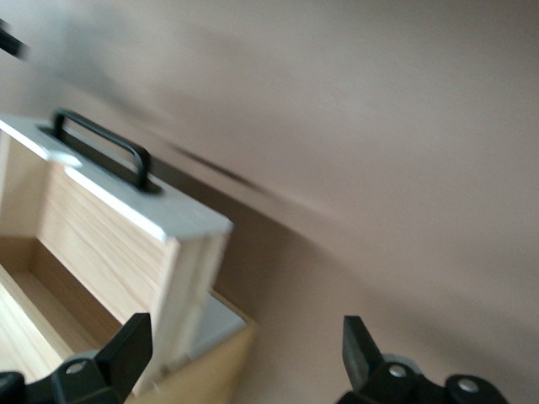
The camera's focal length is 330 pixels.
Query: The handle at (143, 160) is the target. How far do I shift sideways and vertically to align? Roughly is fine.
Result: left by 12 cm and up by 8 cm
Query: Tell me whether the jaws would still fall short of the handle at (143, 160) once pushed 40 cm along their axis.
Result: no
